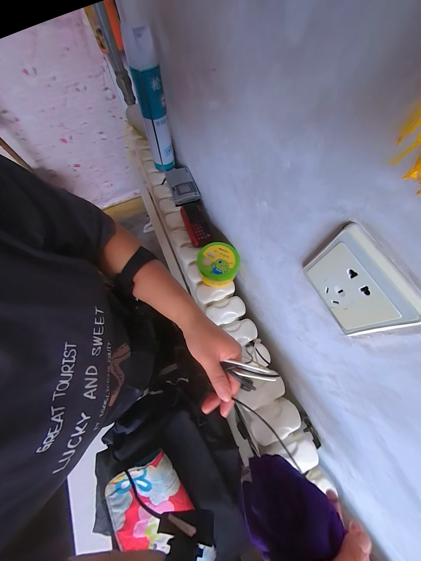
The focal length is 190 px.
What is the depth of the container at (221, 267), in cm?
44.7
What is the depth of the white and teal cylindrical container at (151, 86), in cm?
46.2
